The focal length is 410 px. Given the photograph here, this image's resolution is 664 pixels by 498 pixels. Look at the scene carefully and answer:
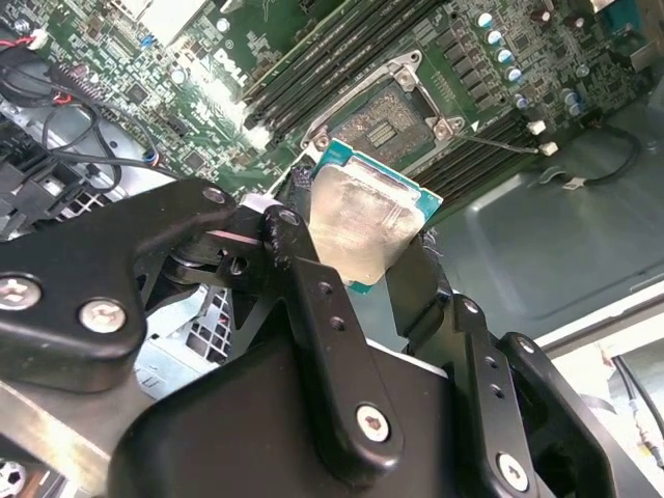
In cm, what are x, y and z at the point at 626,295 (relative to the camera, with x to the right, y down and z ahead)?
(14.6, 2.4, 20.0)

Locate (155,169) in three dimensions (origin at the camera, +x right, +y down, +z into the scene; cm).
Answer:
(-13.0, -5.8, 30.5)

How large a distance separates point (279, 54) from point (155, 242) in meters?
0.225

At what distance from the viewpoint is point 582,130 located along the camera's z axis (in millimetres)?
292

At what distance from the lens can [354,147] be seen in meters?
0.300

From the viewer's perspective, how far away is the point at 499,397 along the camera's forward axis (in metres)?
0.085

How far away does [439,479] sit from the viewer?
0.219ft

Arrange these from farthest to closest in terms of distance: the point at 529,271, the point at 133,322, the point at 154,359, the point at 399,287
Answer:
the point at 154,359, the point at 529,271, the point at 399,287, the point at 133,322

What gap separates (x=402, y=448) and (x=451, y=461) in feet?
0.052

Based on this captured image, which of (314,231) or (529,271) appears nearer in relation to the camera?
(314,231)

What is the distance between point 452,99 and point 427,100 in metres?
0.018

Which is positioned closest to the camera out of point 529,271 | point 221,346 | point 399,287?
point 399,287

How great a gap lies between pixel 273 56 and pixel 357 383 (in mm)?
253

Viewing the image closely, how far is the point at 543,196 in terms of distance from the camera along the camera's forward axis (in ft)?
0.943

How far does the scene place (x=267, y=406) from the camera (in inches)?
2.52

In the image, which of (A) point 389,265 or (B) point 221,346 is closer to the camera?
(A) point 389,265

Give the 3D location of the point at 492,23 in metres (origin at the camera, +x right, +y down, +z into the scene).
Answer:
(0.101, -0.139, 0.253)

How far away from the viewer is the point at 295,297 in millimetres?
83

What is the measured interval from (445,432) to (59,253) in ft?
0.243

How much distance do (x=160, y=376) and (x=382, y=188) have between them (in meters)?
0.277

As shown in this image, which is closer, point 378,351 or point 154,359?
point 378,351

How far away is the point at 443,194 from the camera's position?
0.321m

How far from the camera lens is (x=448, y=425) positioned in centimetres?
7.8
